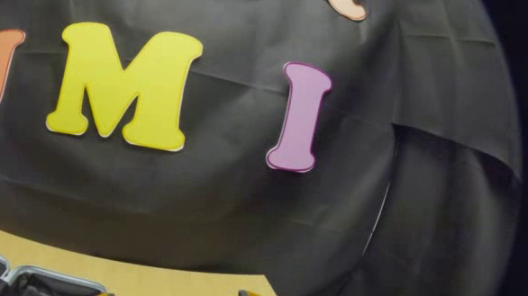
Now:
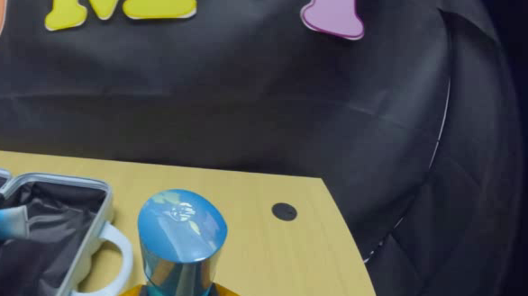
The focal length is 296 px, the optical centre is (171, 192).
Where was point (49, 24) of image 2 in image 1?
[49, 124]
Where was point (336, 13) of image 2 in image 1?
[295, 153]
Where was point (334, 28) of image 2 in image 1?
[290, 165]
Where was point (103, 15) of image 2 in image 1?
[103, 133]
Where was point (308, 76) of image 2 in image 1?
[264, 198]
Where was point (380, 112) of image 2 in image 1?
[319, 223]
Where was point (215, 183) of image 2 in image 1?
[180, 281]
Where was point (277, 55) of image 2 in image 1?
[243, 181]
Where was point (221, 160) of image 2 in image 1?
[183, 263]
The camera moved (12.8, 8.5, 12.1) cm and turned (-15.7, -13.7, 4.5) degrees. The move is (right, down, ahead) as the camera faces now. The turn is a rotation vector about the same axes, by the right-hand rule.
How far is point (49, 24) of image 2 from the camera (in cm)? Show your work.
In image 1: (49, 124)
Lens distortion: too large to triangulate
Depth by eye ~ 55.9 cm
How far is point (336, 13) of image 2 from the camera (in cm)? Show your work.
In image 1: (295, 153)
Lens distortion: too large to triangulate
Depth by eye ~ 48.4 cm
